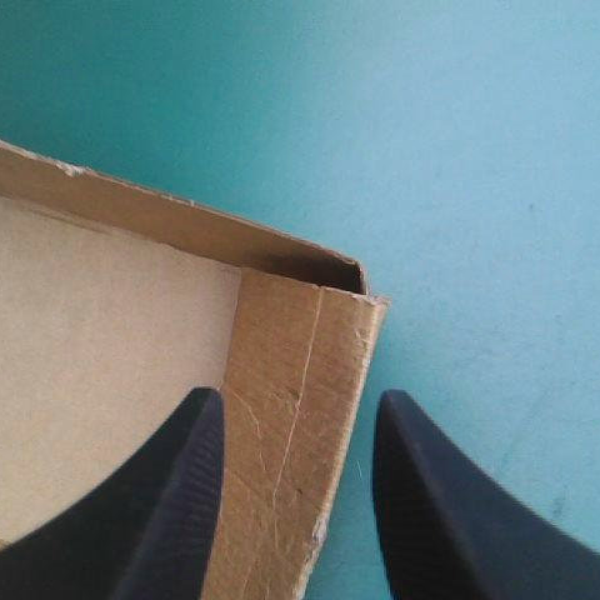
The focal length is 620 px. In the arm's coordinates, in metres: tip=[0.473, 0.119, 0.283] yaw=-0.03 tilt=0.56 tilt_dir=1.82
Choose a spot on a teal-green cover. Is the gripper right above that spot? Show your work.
Teal-green cover: pixel (516, 188)
Where the gripper would land: (338, 410)
Offset right in the picture ~ 0.083 m
Offset up in the picture ~ 0.110 m
Picture right, in the arm's axes = (cos(yaw), sin(yaw)) = (cos(-0.03), sin(-0.03)) = (1.000, -0.030)
Picture up, in the arm's axes = (-sin(yaw), cos(yaw)) = (0.030, 1.000)
Move = offset right * picture right + offset up * picture up = 0.083 * (1.000, -0.030) + 0.110 * (0.030, 1.000) = (0.086, 0.108) m
New position = tip + move = (0.473, 0.119) + (0.086, 0.108) = (0.559, 0.227) m
Length of the move = sqrt(0.086**2 + 0.108**2) = 0.138 m
Lined up (within 0.02 m)? 0.138 >= 0.02, so no
